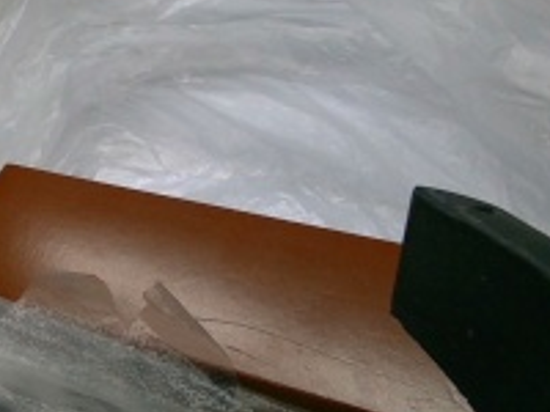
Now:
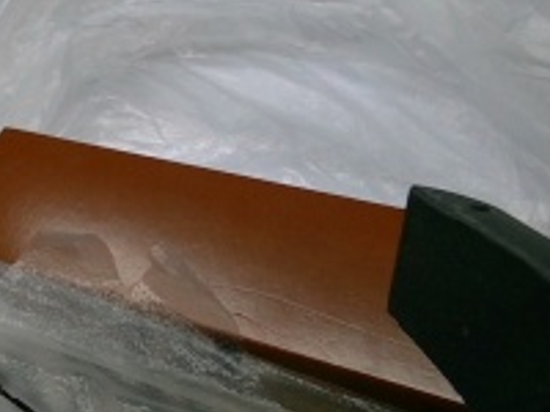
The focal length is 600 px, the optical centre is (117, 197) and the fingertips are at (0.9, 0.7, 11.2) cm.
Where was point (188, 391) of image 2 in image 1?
out of view
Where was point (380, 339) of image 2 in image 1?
[369, 371]
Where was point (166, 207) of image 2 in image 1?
[162, 243]
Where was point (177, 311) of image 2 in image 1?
[173, 347]
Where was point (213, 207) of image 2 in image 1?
[208, 242]
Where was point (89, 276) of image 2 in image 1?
[89, 312]
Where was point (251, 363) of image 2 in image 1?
[245, 397]
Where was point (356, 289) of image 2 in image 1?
[345, 322]
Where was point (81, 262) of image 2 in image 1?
[81, 299]
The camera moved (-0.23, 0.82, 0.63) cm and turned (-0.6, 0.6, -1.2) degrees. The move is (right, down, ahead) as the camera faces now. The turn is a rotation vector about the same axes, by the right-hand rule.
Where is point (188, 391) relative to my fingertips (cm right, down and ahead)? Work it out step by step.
Same point in image 1: out of view, so can't triangulate
Depth ≈ 12.7 cm
Right of the camera = (x - centre x) * depth / focal length = (188 - 117) * 12.7 / 600 = 1.5 cm
Down from the camera = (y - centre y) * depth / focal length = (391 - 197) * 12.7 / 600 = 4.1 cm
From the fingertips = (right, down, depth) - fingertips = (1.5, 4.1, 12.7) - (0.9, 0.7, 11.2) = (0.6, 3.4, 1.5) cm
If I closed now, would that point be between the fingertips? no
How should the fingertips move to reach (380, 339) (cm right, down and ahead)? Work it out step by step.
Same point in image 1: (369, 371)
Lens distortion: small
Without the rotation = (369, 371) rotated by (0.6, -0.6, 1.2) degrees = (357, 369)
Shift in y = 369 - 339 = 30 px
Pixels from centre = 369 - 197 = 172 px
Depth = (focal length * move down - pixels from centre * move ahead) / shift = (600 * 0.82 - 172 * 0.63) / 30 = (492 - 108.36) / 30 = 383.64 / 30 = 12.8 cm
Right of the camera = (x - centre x) * depth / focal length = (380 - 117) * 12.8 / 600 = 5.6 cm
Down from the camera = (y - centre y) * depth / focal length = (339 - 197) * 12.8 / 600 = 3.0 cm
From the fingertips = (right, down, depth) - fingertips = (5.6, 3.0, 12.8) - (0.9, 0.7, 11.2) = (4.7, 2.3, 1.6) cm
If I closed now, would that point be between the fingertips? no
